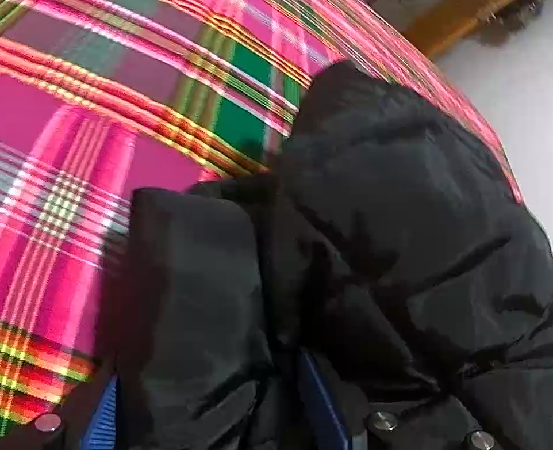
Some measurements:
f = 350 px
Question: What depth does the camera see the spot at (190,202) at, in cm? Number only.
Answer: 11.4

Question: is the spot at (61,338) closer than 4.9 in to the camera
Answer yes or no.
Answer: Yes.

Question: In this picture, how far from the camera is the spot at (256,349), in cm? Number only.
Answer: 10.5

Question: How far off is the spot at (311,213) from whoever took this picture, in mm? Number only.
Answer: 115

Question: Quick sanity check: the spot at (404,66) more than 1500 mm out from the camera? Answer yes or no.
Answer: No.

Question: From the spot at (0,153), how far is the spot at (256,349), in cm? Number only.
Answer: 12.1

